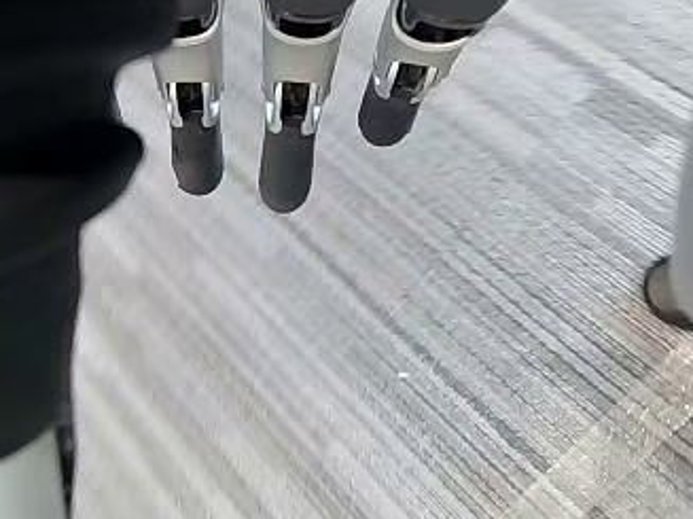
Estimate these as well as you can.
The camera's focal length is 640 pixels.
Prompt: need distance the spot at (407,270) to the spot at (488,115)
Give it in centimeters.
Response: around 15 centimeters

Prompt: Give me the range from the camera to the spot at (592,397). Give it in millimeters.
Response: around 522 millimeters

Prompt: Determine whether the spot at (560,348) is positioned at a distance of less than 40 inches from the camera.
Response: yes

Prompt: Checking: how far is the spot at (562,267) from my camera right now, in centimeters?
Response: around 54 centimeters

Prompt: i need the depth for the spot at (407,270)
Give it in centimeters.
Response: around 57 centimeters

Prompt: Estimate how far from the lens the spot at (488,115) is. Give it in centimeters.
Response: around 57 centimeters

